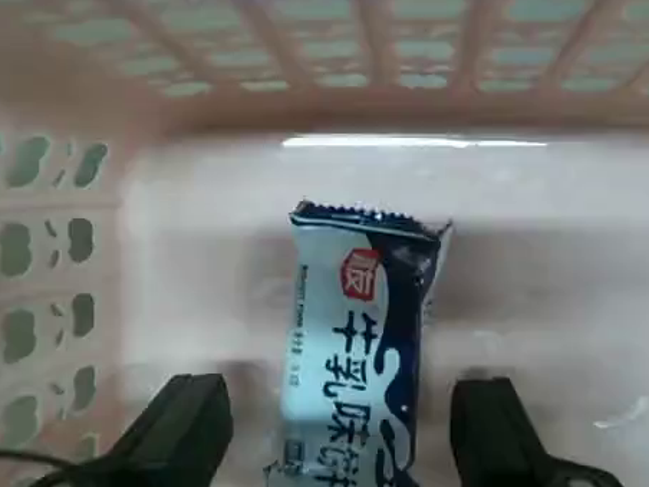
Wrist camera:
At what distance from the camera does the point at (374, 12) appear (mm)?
Around 102 millimeters.
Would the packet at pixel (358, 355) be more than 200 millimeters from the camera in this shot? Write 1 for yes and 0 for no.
0
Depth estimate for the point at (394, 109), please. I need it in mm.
Around 164 millimeters.
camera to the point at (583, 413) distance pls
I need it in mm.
Close to 172 millimeters.
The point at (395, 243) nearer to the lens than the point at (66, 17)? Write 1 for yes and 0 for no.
0
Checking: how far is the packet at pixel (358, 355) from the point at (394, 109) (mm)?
~73 millimeters
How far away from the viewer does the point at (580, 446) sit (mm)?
It's 173 millimeters away.
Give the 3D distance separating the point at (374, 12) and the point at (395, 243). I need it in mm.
Close to 74 millimeters.
